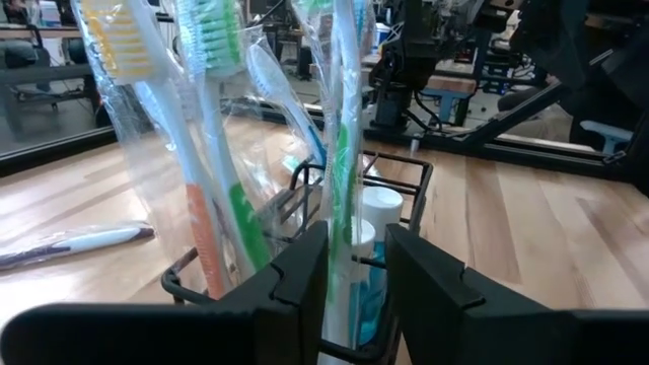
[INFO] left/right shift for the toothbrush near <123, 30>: Left: 69 mm
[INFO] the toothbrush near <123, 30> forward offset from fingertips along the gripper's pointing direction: 7 mm
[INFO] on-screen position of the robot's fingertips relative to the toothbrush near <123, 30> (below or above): Below
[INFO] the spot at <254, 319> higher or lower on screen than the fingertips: Lower
